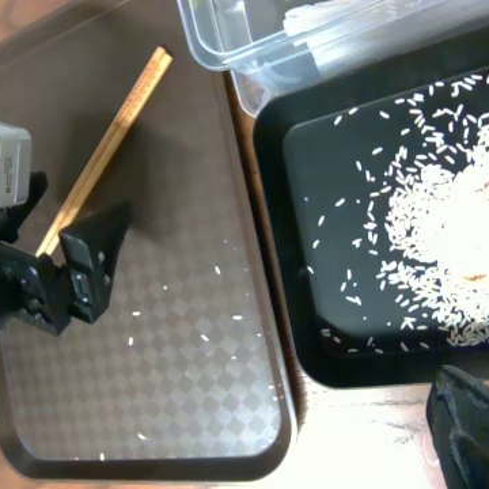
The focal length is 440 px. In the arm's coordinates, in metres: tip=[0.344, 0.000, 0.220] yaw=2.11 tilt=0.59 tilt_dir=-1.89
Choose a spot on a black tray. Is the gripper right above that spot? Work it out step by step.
Black tray: at (307, 154)
Where the gripper would land: (341, 295)
Offset right in the picture ≈ -0.022 m
Offset up in the picture ≈ 0.099 m
Picture right, in the arm's axes = (cos(yaw), sin(yaw)) = (cos(2.11), sin(2.11)) = (-0.513, 0.858)
Picture up, in the arm's axes = (-sin(yaw), cos(yaw)) = (-0.858, -0.513)
Move = offset right * picture right + offset up * picture up = -0.022 * (-0.513, 0.858) + 0.099 * (-0.858, -0.513) = (-0.074, -0.070) m
Goal = tip + move = (0.344, 0.000) + (-0.074, -0.070) = (0.270, -0.070) m
Length of the move = sqrt((-0.074)^2 + (-0.070)^2) = 0.102 m
Lined up (within 0.02 m)? 0.102 >= 0.02, so no
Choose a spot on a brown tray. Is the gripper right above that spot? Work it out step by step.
Brown tray: at (171, 402)
Where the gripper would land: (341, 295)
Offset right in the picture ≈ -0.132 m
Offset up in the picture ≈ -0.094 m
Picture right, in the arm's axes = (cos(yaw), sin(yaw)) = (cos(2.11), sin(2.11)) = (-0.513, 0.858)
Picture up, in the arm's axes = (-sin(yaw), cos(yaw)) = (-0.858, -0.513)
Move = offset right * picture right + offset up * picture up = -0.132 * (-0.513, 0.858) + (-0.094) * (-0.858, -0.513) = (0.148, -0.065) m
Goal = tip + move = (0.344, 0.000) + (0.148, -0.065) = (0.492, -0.065) m
Length of the move = sqrt(0.148^2 + (-0.065)^2) = 0.162 m
Lined up (within 0.02 m)? 0.162 >= 0.02, so no
